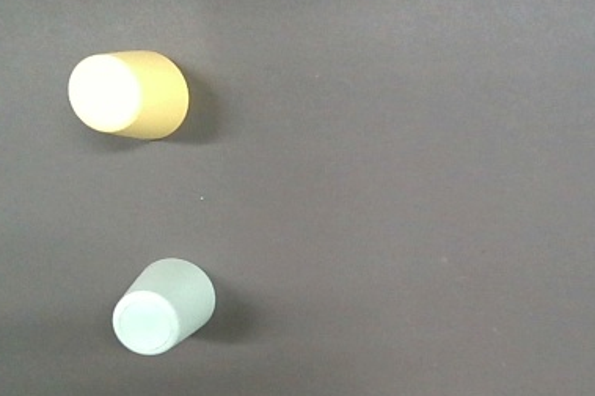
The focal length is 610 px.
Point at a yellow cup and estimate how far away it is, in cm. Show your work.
Pixel: (131, 95)
Edge pixels: (128, 52), (128, 135)
Apparent size = 135 - 52 = 83 px
Physical size ~ 6.4 cm
Depth = focal length * physical size / apparent size = 610 * 6.4 / 83 = 47.0 cm
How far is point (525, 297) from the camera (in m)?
0.584
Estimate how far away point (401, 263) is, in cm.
57.6
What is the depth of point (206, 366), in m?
0.606
